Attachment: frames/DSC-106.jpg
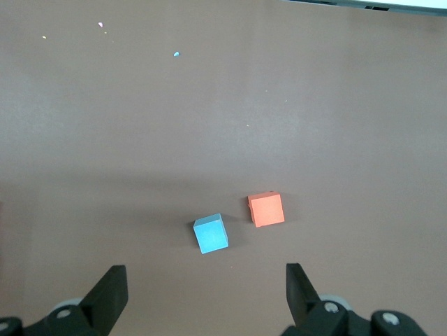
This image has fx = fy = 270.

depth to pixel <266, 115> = 606 mm.
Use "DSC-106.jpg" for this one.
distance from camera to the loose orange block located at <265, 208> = 561 mm.
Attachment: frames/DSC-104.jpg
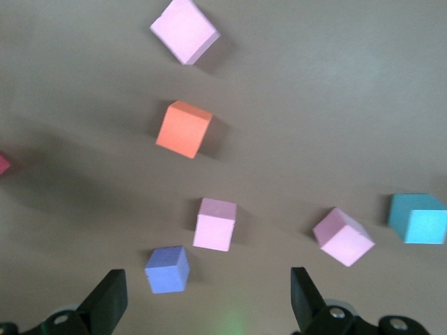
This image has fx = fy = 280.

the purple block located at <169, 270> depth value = 488 mm.
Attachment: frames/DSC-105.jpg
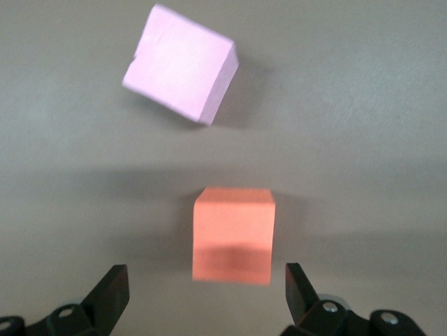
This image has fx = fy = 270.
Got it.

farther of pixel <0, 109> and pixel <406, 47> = Pixel <0, 109>.
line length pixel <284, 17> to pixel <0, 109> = 289 mm.
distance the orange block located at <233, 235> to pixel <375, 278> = 155 mm.
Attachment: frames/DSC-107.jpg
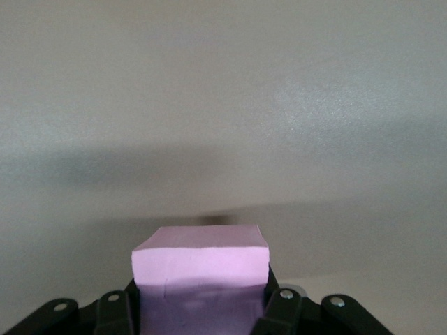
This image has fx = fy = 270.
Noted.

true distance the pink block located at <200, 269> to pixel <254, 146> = 116 mm.
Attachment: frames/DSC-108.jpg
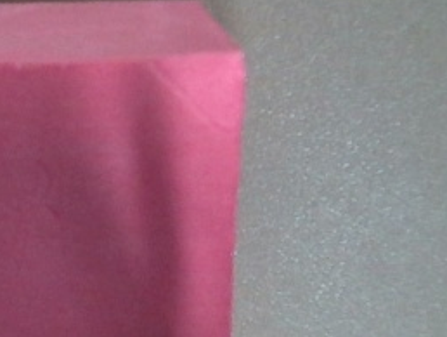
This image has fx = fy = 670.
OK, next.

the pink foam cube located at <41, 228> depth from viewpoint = 92 mm.
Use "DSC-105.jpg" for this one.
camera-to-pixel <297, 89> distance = 240 mm.
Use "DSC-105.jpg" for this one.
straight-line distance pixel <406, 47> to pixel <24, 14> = 350 mm.
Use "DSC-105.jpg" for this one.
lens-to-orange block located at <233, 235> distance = 200 mm.
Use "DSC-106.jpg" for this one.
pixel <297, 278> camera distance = 129 mm.
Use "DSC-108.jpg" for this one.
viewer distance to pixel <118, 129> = 89 mm.
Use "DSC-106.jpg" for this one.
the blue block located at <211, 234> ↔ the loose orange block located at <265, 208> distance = 126 mm.
